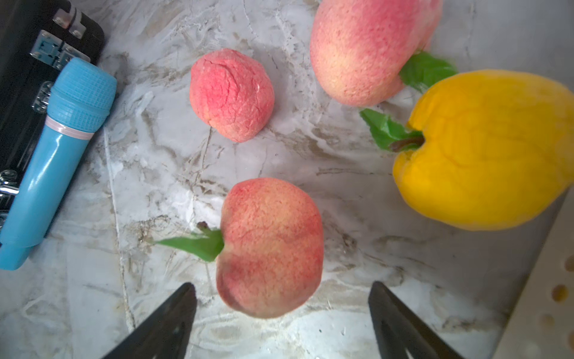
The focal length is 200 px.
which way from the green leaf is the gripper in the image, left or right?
left
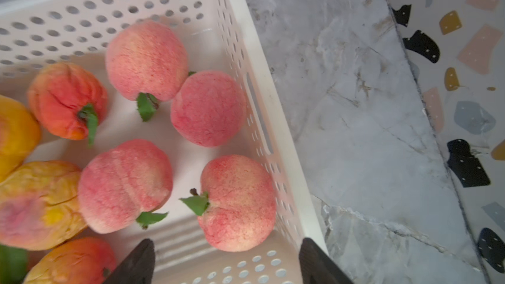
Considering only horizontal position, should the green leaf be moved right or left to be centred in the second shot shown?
right
